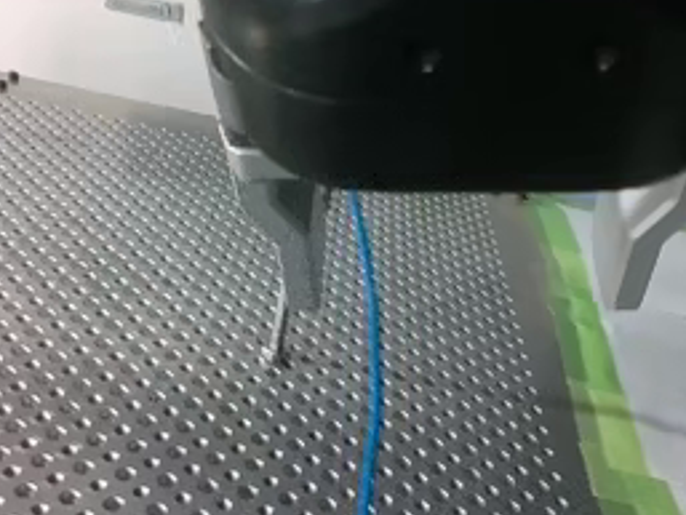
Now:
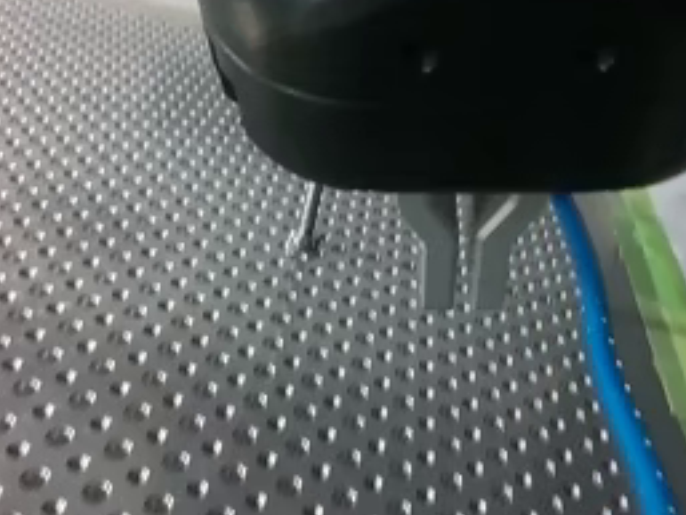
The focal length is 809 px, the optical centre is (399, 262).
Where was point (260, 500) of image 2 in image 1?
out of view
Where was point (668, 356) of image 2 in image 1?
[593, 438]
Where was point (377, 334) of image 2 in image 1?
[341, 445]
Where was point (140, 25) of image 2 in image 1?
[116, 129]
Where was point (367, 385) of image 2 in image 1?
[333, 497]
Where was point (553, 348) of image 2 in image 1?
[493, 441]
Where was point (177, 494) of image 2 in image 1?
out of view
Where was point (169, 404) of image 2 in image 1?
out of view
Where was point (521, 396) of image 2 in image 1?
[465, 493]
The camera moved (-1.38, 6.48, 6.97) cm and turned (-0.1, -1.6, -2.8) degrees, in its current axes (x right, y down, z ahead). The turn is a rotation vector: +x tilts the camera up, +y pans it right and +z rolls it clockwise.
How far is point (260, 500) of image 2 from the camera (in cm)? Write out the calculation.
In image 1: out of view, so can't triangulate
Estimated depth ~ 27.4 cm
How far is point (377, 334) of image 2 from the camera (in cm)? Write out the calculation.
In image 1: (341, 445)
Lens distortion: small
Without the rotation = (341, 445) rotated by (0.1, 1.6, 2.8) degrees = (355, 441)
Parallax in y = 441 - 334 = 107 px
Pixels from centre = 441 - 262 = 179 px
Depth = (focal length * move down - pixels from centre * move ahead) / parallax = (809 * 6.48 - 179 * 6.97) / 107 = (5242.32 - 1247.63) / 107 = 3994.69 / 107 = 37.3 cm
